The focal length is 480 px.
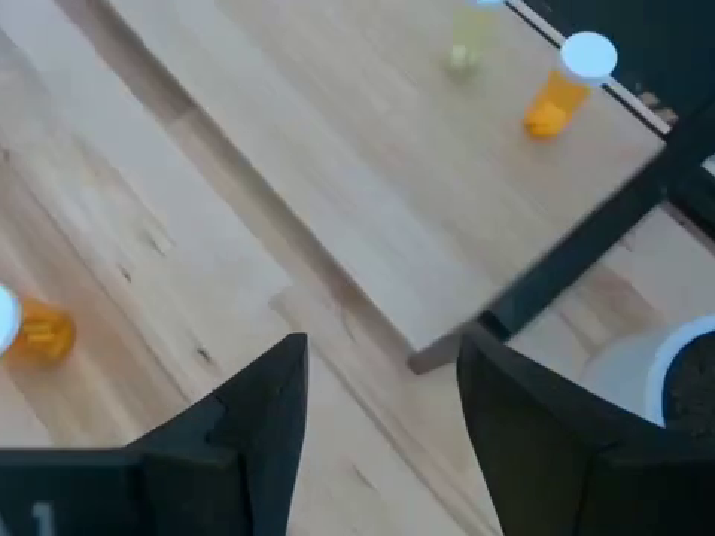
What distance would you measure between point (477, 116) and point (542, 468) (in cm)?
25.5

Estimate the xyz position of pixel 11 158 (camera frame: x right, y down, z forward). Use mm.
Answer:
(-248, -79, 330)

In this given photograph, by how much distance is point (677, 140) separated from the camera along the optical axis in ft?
0.470

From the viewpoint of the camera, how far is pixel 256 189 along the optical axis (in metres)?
0.327

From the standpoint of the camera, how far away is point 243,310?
0.304 meters

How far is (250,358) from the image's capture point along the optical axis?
29.7 cm

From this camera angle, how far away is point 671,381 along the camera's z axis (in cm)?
22.3

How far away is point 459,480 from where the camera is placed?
279 mm

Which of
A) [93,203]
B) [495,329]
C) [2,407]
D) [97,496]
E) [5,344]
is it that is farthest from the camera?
[93,203]

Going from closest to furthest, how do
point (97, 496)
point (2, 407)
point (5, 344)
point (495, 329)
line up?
point (97, 496) < point (495, 329) < point (5, 344) < point (2, 407)

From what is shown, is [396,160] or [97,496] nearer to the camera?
[97,496]

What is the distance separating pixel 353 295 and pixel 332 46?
15.9 centimetres

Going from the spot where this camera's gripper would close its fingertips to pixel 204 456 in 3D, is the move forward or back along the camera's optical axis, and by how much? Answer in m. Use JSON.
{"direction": "back", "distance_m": 0.056}

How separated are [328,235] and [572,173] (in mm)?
146

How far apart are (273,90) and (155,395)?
0.664ft

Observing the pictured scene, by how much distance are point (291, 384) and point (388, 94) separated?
0.813ft

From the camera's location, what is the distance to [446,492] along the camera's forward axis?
0.277 metres

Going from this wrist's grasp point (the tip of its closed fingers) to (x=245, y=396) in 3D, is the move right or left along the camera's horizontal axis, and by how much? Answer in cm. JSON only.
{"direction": "left", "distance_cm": 2.3}

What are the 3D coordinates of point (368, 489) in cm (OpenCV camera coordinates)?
(0.6, 12.9, 27.7)

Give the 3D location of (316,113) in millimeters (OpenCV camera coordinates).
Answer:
(-25, -94, 290)

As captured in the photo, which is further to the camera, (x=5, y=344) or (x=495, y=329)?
(x=5, y=344)

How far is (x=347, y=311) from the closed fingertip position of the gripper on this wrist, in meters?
0.196

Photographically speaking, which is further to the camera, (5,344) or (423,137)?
(423,137)

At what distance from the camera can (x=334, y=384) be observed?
29.3 cm

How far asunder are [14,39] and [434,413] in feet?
1.360

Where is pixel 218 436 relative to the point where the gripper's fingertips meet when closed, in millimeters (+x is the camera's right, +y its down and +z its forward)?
(-24, 2, -50)

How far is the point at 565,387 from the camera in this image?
0.076 metres
